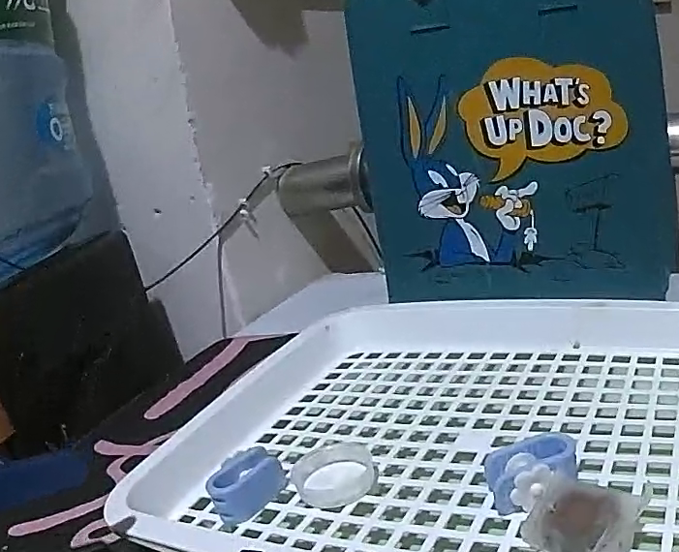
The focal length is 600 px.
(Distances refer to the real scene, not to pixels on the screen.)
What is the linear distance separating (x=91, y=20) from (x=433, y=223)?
47.8cm

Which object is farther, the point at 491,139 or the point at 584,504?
the point at 491,139

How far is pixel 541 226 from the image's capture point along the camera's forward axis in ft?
1.561

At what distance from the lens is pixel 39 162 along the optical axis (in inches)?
20.77

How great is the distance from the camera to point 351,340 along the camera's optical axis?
442 millimetres

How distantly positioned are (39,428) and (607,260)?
0.525m

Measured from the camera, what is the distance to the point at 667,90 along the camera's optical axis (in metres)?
1.339

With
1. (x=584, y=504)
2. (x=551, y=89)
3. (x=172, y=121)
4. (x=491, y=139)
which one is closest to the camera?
(x=584, y=504)

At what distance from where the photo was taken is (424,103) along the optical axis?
0.504m

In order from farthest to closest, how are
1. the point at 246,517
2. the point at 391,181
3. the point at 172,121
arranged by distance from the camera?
the point at 172,121
the point at 391,181
the point at 246,517

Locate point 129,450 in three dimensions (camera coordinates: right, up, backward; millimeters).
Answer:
(-157, -117, -401)

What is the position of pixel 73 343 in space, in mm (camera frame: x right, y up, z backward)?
(-269, -54, -554)

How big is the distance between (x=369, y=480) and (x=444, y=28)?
0.382 metres

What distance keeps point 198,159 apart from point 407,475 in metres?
0.436

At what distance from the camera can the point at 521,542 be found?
8.04 inches

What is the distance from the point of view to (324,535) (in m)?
0.242

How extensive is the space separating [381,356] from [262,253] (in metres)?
0.297

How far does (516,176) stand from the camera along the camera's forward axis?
481 mm

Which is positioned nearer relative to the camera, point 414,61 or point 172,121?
point 414,61

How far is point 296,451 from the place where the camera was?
0.319m

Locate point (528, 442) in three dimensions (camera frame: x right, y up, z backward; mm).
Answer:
(80, -70, -236)

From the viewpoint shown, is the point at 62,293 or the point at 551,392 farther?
the point at 62,293

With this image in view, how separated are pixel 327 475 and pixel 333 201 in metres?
0.440
